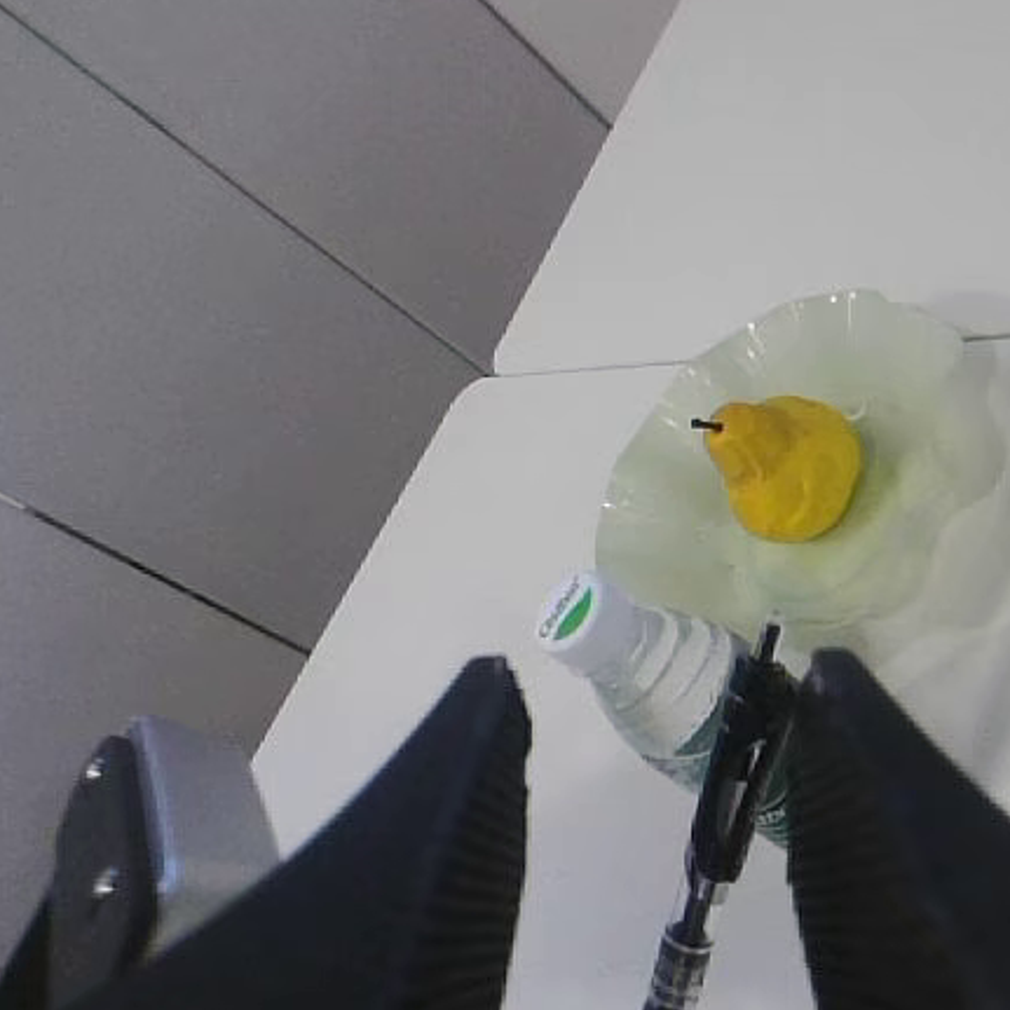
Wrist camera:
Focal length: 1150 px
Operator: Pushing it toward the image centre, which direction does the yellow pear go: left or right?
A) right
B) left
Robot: B) left
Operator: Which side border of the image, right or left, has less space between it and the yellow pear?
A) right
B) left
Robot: A) right
